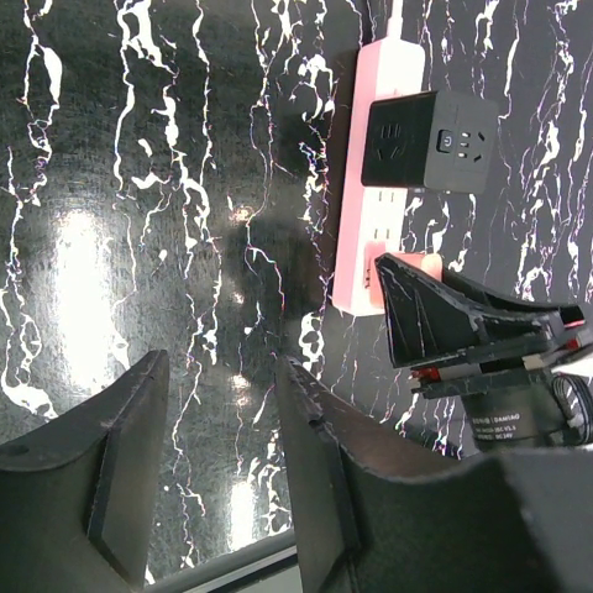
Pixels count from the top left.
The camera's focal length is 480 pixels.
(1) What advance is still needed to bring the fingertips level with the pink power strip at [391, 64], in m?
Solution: 0.268
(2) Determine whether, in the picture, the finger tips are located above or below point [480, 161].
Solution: below
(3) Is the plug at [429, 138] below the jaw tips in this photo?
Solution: no
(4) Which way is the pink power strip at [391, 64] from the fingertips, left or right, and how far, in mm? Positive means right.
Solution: 116
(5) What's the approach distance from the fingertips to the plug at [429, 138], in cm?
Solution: 18.3
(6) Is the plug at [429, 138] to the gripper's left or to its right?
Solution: right
